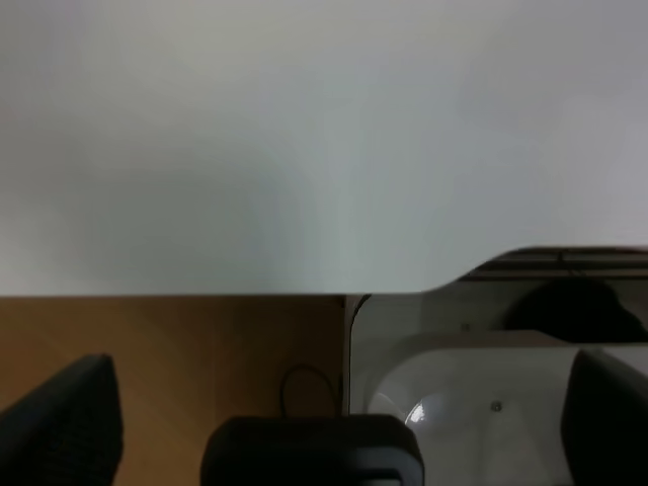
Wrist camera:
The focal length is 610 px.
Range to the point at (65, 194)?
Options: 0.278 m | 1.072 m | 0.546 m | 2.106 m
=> 0.278 m
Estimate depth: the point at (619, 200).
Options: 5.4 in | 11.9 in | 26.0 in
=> 11.9 in
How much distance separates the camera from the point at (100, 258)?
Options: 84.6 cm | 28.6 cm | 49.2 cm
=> 28.6 cm
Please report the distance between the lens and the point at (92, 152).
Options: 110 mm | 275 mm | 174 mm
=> 275 mm
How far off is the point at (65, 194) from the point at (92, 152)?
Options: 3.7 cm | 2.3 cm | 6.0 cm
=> 2.3 cm
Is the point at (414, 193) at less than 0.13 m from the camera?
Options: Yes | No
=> No
